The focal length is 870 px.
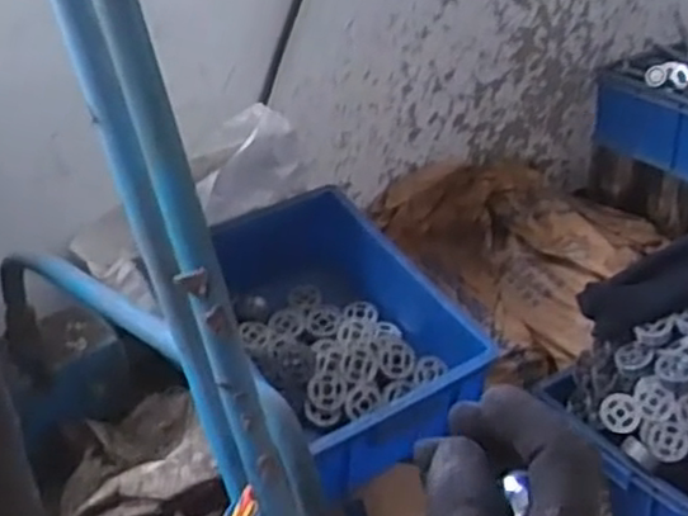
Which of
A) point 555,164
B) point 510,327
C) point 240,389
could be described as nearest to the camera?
point 240,389

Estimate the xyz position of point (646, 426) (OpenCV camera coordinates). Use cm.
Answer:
(40.8, 22.6, 120.1)

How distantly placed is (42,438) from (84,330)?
0.14 meters

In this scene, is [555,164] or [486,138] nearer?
[486,138]

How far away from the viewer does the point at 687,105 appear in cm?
151.5

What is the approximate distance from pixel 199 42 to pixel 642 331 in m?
0.73

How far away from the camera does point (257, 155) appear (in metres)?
1.22

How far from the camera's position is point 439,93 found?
5.127ft

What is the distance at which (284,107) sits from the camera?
4.439ft

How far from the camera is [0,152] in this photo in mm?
1126

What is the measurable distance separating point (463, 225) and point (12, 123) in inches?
34.36

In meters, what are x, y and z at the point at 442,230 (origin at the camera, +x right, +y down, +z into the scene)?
(0.188, -0.056, 1.680)

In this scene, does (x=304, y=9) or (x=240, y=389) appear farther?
(x=304, y=9)

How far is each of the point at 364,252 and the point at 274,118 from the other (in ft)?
0.79

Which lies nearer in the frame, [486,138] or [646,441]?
[646,441]

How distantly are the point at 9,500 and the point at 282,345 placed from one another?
637mm

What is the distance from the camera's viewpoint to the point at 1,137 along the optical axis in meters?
1.12

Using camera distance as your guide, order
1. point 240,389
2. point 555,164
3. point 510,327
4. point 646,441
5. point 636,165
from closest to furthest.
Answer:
point 240,389, point 646,441, point 510,327, point 636,165, point 555,164

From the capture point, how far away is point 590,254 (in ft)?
5.00

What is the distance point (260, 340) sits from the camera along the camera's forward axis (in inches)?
47.99

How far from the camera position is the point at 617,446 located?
1215 mm

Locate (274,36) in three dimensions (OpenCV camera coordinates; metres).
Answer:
(-0.103, -0.332, 1.286)

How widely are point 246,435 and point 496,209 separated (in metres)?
1.15
